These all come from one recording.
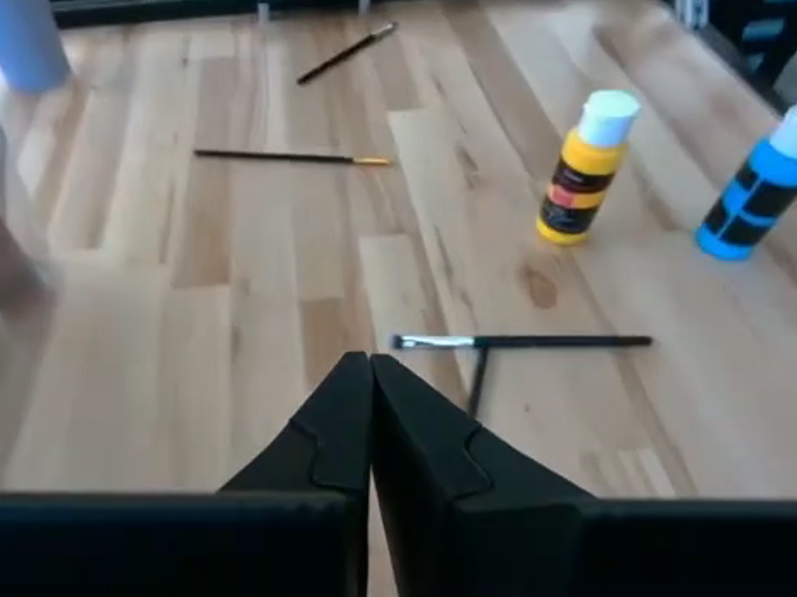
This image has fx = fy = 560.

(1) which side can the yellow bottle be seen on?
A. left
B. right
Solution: B. right
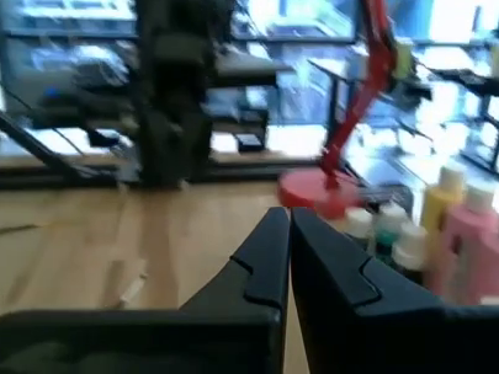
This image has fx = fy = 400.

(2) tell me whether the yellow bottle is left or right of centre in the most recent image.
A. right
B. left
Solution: A. right
